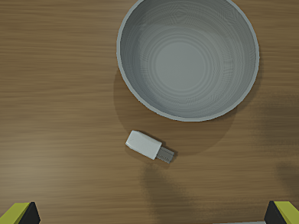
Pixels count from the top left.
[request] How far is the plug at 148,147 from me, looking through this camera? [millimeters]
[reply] Approx. 219 mm.
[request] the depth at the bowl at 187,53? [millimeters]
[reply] Approx. 246 mm.
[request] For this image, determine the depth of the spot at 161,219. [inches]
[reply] Approx. 8.6 in.
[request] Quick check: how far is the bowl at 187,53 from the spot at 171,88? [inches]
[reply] Approx. 1.7 in.
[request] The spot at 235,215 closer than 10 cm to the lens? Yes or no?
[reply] No.
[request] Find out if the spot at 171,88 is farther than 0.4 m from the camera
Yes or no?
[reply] No.
